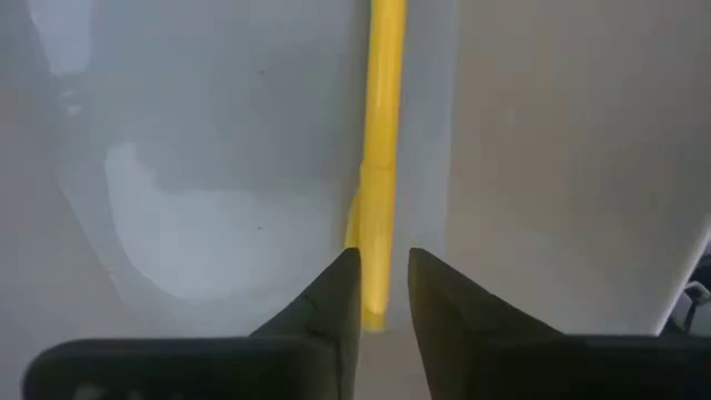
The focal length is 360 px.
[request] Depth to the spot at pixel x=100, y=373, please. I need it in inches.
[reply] About 1.4 inches from the camera.
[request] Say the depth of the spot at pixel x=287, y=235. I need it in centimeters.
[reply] About 13.1 centimeters.
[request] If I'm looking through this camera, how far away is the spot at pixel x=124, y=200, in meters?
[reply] It's roughly 0.106 meters from the lens.
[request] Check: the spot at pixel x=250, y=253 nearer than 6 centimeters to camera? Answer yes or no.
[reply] No
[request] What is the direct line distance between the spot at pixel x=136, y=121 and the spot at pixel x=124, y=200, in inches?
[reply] The distance is about 1.0 inches.
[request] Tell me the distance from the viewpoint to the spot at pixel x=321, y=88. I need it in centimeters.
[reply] Its depth is about 11.2 centimeters.
